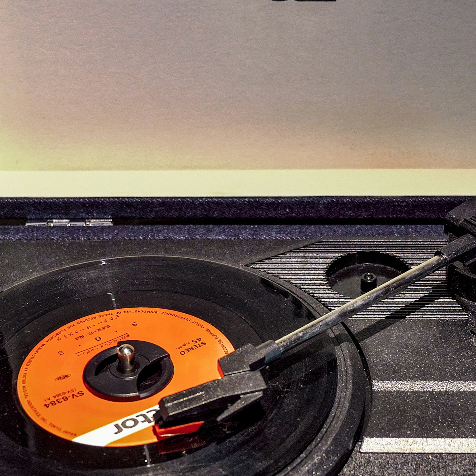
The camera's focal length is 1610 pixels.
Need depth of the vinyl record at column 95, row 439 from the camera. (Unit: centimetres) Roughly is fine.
63 centimetres
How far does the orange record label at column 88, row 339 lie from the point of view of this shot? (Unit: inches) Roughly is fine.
27 inches
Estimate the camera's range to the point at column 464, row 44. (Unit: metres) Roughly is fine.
0.77 metres
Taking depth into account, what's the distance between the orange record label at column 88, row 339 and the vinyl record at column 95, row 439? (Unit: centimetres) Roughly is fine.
6 centimetres
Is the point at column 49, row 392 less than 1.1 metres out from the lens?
yes
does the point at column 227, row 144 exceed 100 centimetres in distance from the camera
no
